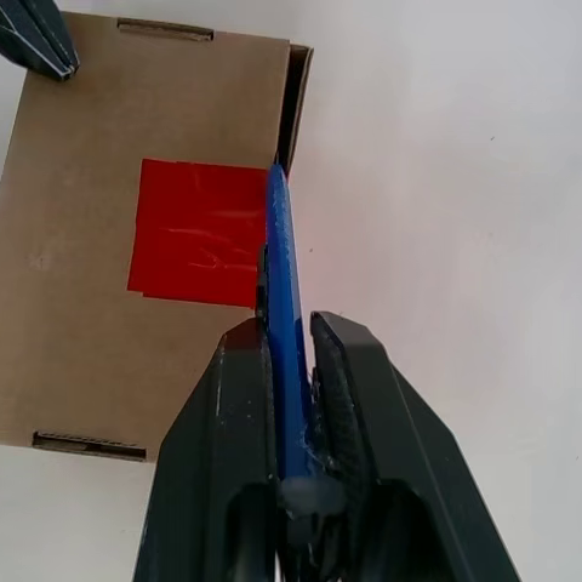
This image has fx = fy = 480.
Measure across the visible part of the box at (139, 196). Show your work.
Real span: about 12.5 cm
Edges: (81, 452), (179, 25)
Span in pixels = sqrt((179 - 81)^2 + (452 - 25)^2) = 438 px
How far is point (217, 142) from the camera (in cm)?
13.8
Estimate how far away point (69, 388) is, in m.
0.12
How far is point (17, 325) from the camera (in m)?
0.13
